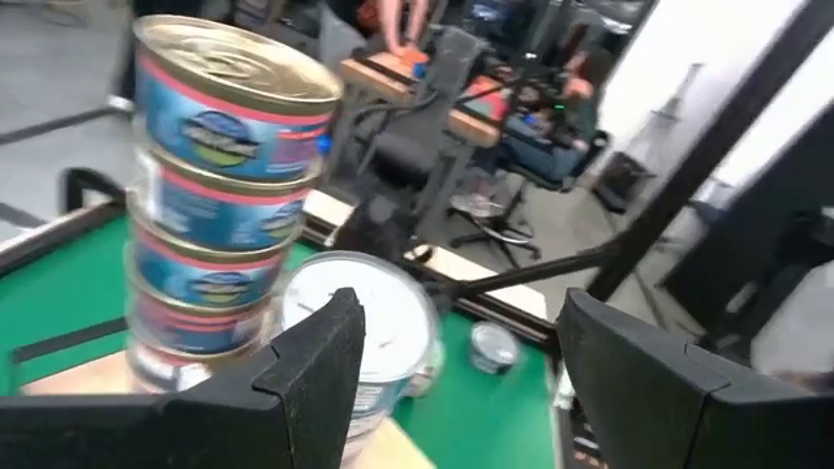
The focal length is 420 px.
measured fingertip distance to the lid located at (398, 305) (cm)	12.9
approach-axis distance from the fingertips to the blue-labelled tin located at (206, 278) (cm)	9.4
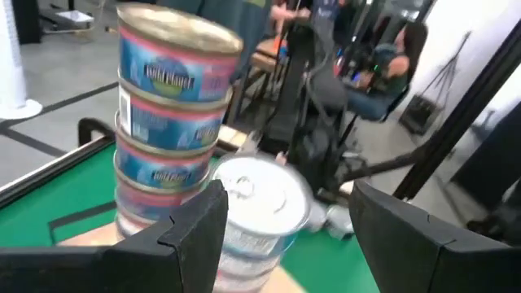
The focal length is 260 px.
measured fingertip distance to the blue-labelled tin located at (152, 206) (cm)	16.1
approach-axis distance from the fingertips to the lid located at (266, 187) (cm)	9.1
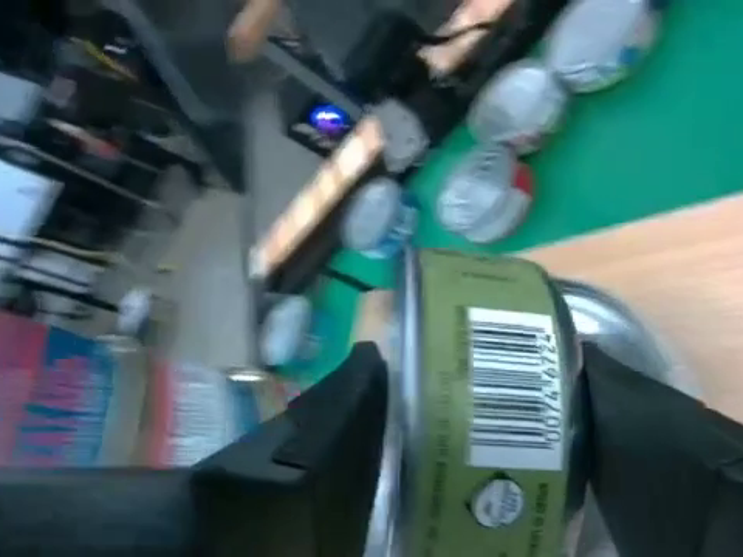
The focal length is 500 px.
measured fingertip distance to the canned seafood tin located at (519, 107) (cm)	37.8
